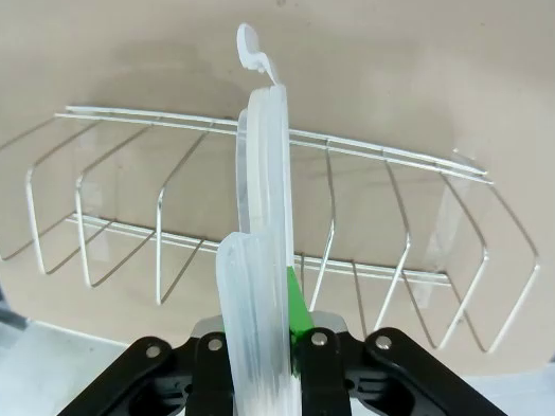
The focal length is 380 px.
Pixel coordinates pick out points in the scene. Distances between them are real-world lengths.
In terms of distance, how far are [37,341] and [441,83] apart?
1.827 m

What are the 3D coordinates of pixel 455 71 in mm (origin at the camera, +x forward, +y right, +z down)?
(214, 113, -85)

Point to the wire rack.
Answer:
[117, 229]

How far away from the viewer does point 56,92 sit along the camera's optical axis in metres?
0.244

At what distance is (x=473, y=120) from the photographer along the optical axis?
225 millimetres

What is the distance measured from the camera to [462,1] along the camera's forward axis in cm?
19.4

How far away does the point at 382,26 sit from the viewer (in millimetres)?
208

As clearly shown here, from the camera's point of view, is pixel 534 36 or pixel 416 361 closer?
pixel 416 361

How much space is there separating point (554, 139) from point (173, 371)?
275mm

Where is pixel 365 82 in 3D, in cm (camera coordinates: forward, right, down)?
(22.4, 5.5, -7.7)

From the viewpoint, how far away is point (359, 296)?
0.289 metres

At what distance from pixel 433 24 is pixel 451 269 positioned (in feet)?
0.585

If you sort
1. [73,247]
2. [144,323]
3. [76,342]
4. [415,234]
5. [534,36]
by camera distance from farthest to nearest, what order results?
[76,342], [144,323], [73,247], [415,234], [534,36]

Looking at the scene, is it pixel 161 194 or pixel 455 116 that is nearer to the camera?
pixel 455 116

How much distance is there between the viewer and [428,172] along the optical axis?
245mm

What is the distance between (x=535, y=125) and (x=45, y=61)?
35.4cm

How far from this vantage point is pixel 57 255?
310 mm

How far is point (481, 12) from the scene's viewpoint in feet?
0.638

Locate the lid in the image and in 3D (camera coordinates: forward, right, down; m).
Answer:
(265,209), at (0.110, -0.003, 0.000)
